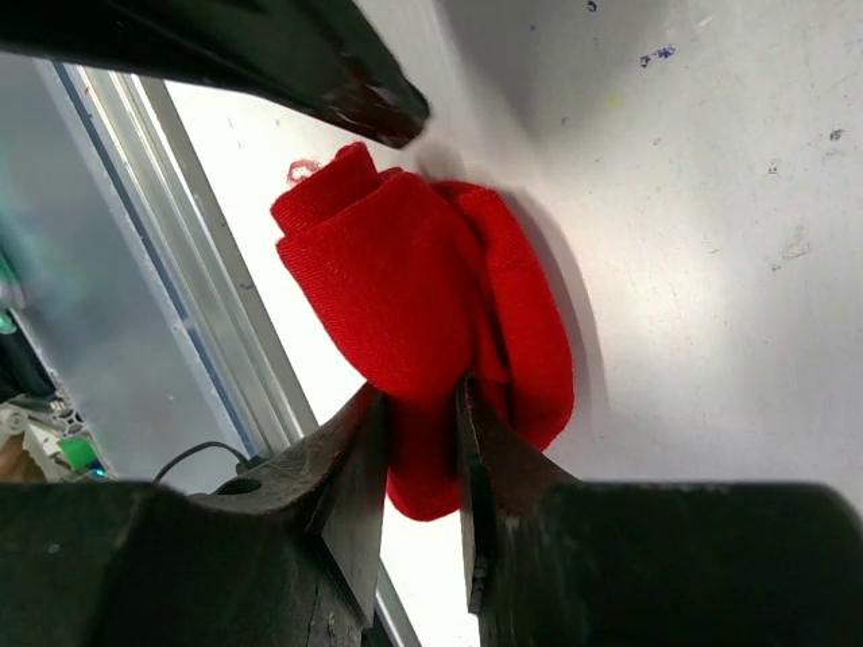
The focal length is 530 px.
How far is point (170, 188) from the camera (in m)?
0.236
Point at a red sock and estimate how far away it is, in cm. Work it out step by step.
Location: (418, 290)
Opposite edges: (343, 354), (539, 265)
Size in the image = √((539 - 343)² + (354 - 265)²) = 215 px
Actual size ≈ 5.2 cm
Distance from the camera = focal length · actual size / size in the image = 530 · 5.2 / 215 = 12.8 cm
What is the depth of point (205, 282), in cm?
25.4
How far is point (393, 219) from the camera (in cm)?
11.8
